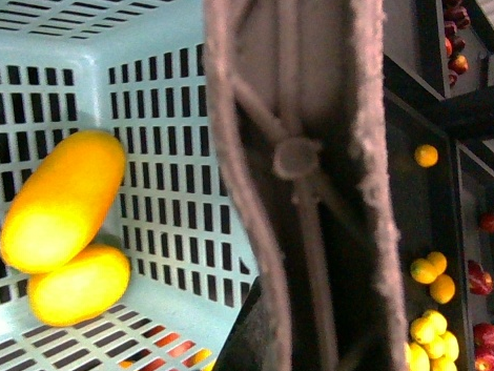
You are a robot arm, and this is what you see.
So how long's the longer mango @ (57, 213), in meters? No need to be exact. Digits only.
0.11
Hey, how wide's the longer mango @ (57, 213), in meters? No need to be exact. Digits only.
0.05
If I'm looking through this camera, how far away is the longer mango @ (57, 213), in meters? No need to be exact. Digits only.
0.26
